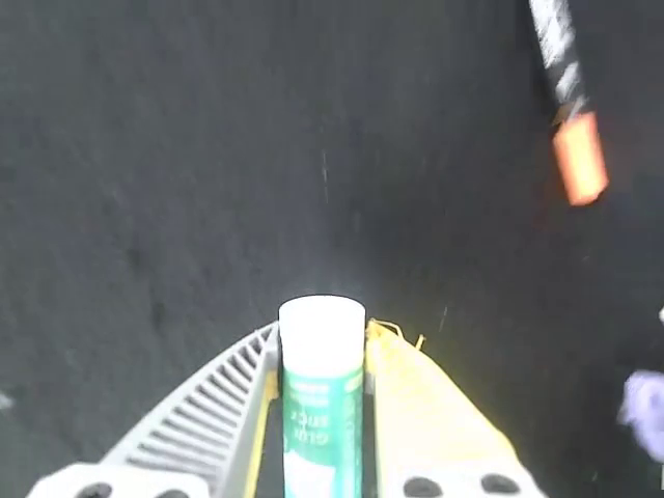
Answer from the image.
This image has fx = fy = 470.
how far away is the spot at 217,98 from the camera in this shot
178 mm.
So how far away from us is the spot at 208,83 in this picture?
178 mm.
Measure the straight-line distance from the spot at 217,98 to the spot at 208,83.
6 mm.
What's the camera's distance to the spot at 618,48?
174 mm.
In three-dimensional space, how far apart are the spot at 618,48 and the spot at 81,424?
248 mm.
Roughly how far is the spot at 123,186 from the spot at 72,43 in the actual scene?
57 mm.
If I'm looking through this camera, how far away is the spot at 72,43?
179 mm.
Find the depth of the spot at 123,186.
181 mm.
